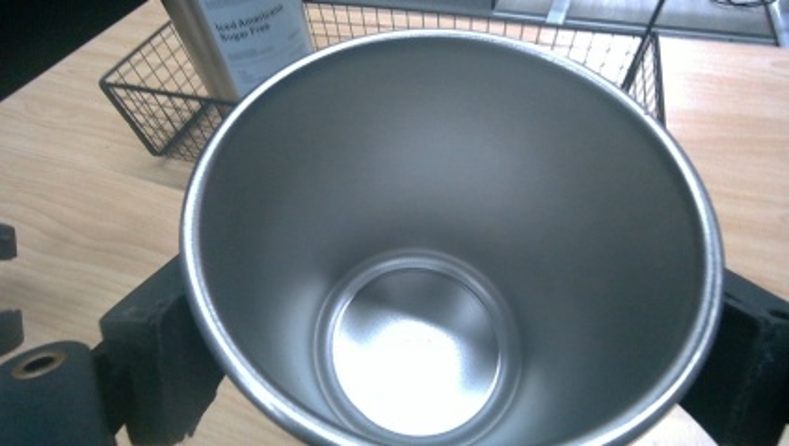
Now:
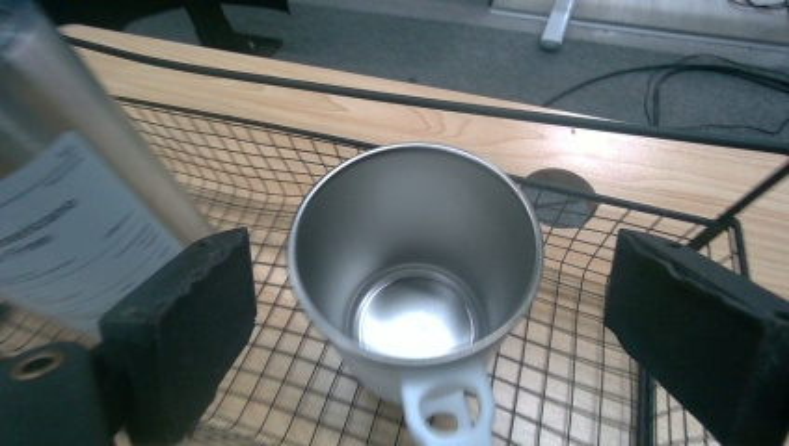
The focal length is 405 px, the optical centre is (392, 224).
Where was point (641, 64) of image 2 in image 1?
hidden
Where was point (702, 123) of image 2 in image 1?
hidden
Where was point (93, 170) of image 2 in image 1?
out of view
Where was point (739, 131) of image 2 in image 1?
hidden
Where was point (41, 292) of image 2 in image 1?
[251, 69]
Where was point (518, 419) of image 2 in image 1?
hidden
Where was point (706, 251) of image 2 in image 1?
[655, 93]
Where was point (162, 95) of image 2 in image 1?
hidden
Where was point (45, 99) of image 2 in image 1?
out of view
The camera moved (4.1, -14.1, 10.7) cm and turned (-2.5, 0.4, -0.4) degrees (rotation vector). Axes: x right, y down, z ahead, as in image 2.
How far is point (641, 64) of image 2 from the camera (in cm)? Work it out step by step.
Match in image 1: hidden, so can't triangulate
Depth by eye ≈ 133.2 cm
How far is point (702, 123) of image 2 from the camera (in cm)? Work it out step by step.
Match in image 1: hidden, so can't triangulate
Depth by eye ≈ 117.3 cm
